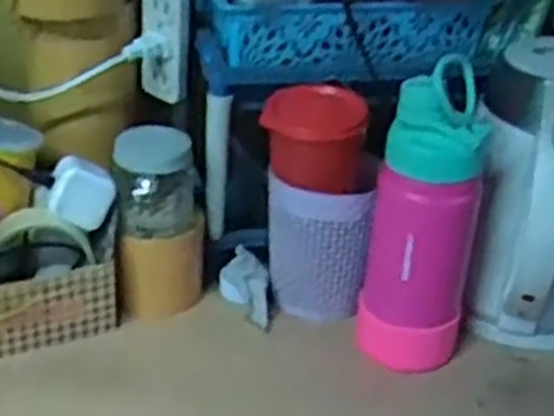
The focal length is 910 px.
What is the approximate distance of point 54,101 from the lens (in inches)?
30.34

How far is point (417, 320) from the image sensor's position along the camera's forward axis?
0.670 m

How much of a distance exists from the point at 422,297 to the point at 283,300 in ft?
0.447

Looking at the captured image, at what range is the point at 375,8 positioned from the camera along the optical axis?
0.743 meters

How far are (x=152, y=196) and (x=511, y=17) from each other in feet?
1.077

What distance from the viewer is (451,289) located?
671mm

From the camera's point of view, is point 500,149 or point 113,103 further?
point 113,103

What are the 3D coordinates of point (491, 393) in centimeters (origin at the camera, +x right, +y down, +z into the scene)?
(15.9, 13.8, 67.2)

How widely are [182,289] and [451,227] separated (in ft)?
0.763

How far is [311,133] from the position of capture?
2.208 feet

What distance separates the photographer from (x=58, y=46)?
2.453 ft

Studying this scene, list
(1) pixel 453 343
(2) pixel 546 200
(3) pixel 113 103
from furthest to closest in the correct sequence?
1. (3) pixel 113 103
2. (1) pixel 453 343
3. (2) pixel 546 200

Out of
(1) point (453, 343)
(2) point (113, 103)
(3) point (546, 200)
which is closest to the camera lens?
(3) point (546, 200)

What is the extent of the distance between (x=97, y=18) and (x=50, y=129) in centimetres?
10.3

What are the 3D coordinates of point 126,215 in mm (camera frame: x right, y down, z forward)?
(-118, 6, 703)

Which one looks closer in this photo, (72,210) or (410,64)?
(72,210)

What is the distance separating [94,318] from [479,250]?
12.10 inches

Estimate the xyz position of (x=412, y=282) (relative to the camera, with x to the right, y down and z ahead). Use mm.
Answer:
(97, 54, 655)

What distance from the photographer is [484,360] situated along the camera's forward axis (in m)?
0.711

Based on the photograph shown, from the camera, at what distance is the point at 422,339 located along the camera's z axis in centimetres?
68.3

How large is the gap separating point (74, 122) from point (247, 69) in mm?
157

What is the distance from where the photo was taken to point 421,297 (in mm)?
659

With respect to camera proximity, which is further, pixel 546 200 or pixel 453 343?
pixel 453 343
